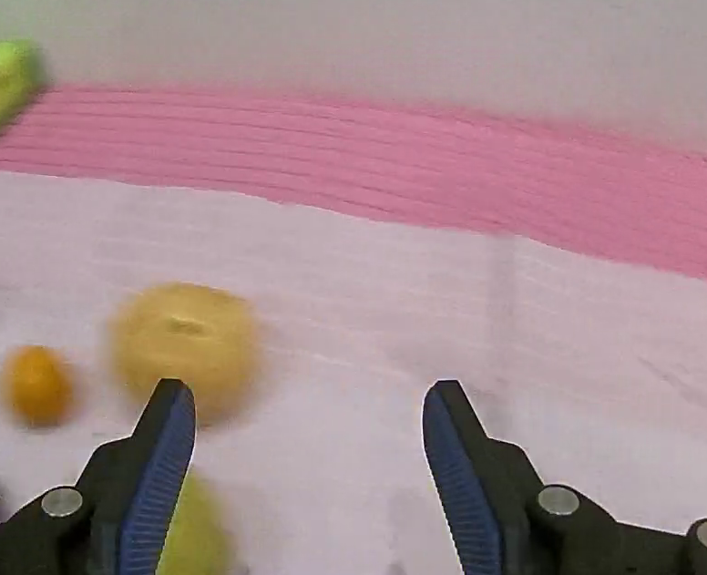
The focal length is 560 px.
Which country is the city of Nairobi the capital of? Nairobi is the capital of Kenya.
is the spot at pixel column 28, row 22 further away than 30 centimeters from cam yes
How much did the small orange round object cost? Can't tell from the photo.
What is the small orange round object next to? It is next to a larger yellow round object.
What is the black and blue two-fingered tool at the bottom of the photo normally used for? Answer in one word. Gripping
What is the true 3D distance from the pale yellow round fruit near column 186, row 343 to the spot near column 190, row 551? Tell me briefly. Just about 9.5 centimeters.
Can you tell me which is farther away, the spot at pixel column 64, row 480 or the spot at pixel column 19, row 123? Tell me briefly. The spot at pixel column 19, row 123.
Which has the larger depth value, the pale yellow round fruit near column 186, row 343 or the spot near column 190, row 551? Tell me briefly. The pale yellow round fruit is the farther one.
